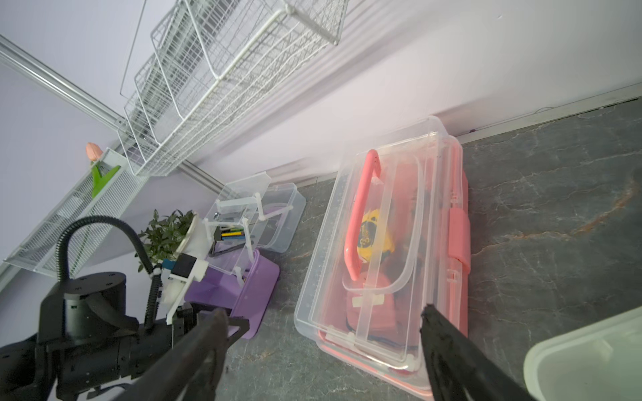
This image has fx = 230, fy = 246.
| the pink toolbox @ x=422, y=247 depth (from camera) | 21.0 cm |
